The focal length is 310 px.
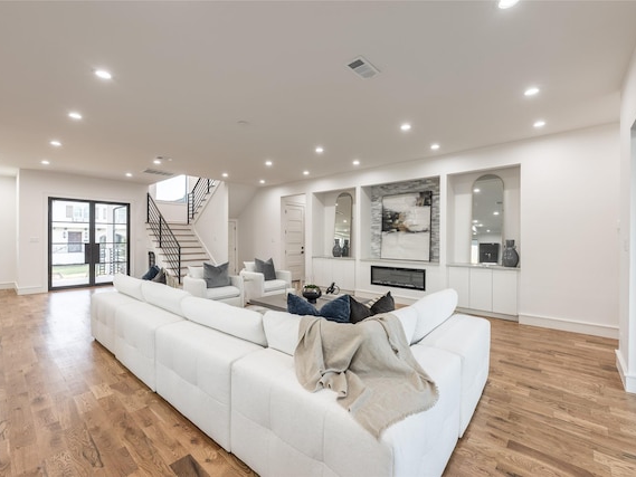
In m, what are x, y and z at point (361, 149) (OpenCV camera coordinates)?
(0.74, -1.51, 5.18)

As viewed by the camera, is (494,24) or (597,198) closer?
(494,24)

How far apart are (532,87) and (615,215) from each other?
2326mm

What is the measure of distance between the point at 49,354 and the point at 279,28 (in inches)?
158

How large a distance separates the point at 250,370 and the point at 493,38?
286 cm

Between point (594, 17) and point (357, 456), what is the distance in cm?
308

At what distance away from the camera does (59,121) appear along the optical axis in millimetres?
3921

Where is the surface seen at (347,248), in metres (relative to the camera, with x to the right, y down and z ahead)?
(0.70, 0.25, 7.42)

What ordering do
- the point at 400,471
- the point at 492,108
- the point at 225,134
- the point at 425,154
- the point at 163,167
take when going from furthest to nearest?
the point at 163,167
the point at 425,154
the point at 225,134
the point at 492,108
the point at 400,471

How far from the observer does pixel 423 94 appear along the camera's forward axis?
10.5 ft

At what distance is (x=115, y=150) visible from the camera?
17.2 ft

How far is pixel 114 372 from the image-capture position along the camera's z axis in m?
2.92

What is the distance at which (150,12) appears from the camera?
2037 millimetres

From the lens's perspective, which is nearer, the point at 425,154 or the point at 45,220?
the point at 425,154

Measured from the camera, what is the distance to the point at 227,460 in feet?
5.90

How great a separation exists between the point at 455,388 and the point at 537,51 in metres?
2.65

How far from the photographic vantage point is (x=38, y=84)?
9.77 feet

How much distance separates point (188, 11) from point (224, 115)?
69.2 inches

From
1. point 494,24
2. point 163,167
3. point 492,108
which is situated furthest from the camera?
point 163,167

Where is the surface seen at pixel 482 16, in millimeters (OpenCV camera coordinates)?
(1108, -1500, 2071)

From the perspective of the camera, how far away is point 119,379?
279 cm

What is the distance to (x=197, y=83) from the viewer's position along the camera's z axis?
2980 mm

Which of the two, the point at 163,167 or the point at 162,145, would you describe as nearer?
the point at 162,145
